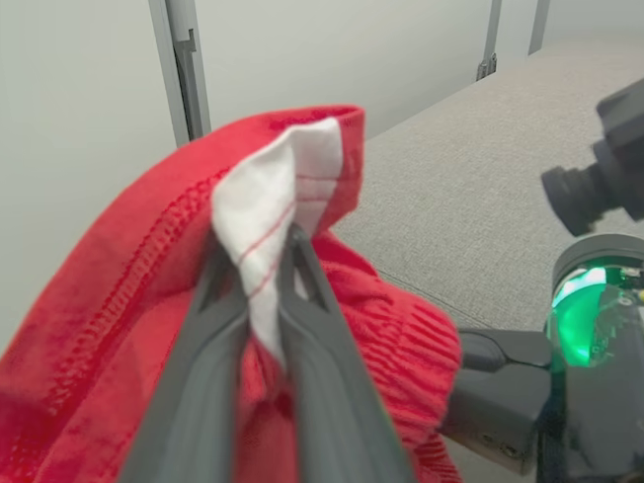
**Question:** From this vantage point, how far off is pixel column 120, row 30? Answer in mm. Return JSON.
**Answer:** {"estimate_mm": 602}

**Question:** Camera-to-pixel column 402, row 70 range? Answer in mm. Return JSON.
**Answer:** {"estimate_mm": 1181}

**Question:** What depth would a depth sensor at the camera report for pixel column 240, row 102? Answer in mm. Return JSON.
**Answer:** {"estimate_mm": 820}

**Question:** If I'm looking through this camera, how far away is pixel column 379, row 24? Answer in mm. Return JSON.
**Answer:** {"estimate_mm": 1038}

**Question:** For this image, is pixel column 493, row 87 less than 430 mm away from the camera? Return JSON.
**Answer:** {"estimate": false}

